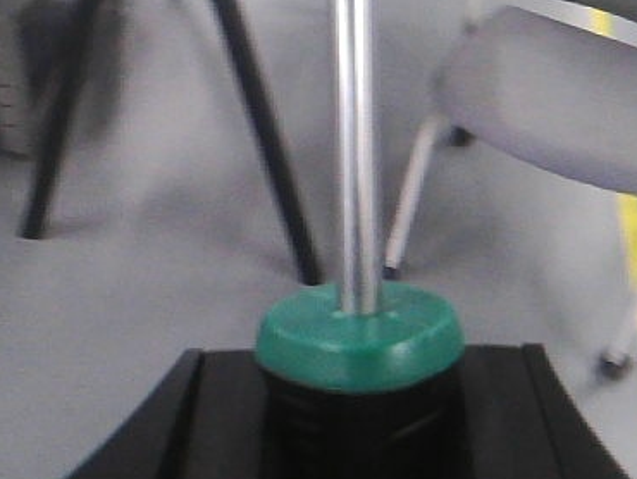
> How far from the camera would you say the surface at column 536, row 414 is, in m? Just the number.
0.097
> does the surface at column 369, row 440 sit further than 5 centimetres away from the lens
yes
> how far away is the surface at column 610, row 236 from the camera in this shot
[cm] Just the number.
187.3
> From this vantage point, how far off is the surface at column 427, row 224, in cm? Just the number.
182.5
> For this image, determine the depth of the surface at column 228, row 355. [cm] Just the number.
11.6
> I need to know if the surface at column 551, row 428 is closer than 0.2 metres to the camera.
yes
